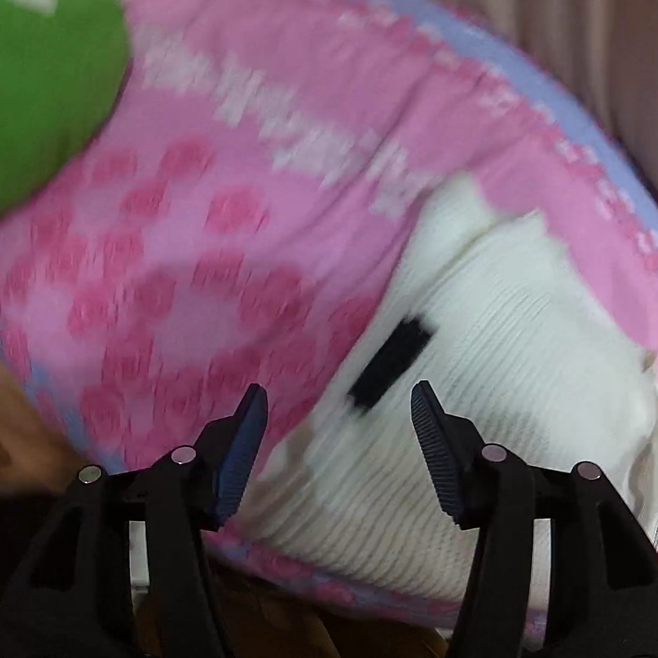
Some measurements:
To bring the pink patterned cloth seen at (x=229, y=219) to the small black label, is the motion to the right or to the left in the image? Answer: Right
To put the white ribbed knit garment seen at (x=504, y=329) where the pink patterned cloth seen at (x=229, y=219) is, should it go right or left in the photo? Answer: Left
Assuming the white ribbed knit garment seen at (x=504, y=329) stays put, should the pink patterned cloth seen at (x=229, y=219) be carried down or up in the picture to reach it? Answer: Down
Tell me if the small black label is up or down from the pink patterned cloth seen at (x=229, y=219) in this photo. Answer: Down
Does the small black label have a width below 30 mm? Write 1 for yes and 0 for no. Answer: 1
